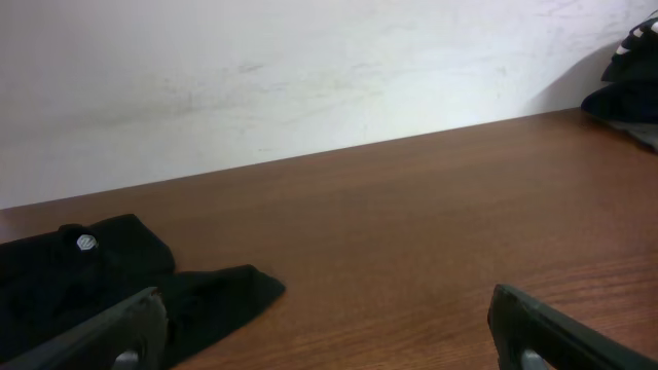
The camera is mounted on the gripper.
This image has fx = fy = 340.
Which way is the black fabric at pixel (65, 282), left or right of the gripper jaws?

left

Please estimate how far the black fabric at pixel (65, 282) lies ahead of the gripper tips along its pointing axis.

~17.4 cm

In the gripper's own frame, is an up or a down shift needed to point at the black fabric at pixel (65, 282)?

down

